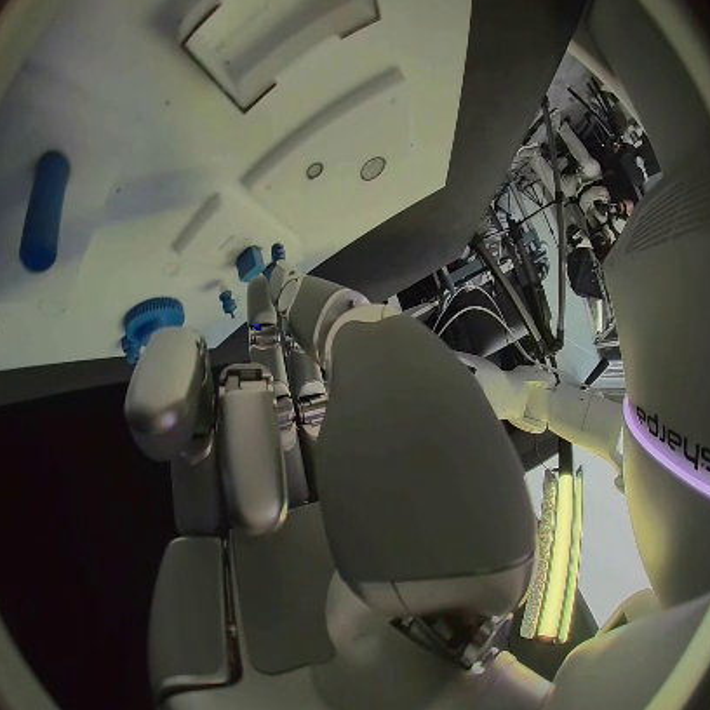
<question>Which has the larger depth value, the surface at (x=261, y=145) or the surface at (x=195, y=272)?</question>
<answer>the surface at (x=195, y=272)</answer>
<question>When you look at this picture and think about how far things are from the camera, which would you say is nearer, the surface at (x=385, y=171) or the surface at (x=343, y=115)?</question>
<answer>the surface at (x=343, y=115)</answer>
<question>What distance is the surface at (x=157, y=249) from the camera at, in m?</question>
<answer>0.123 m</answer>
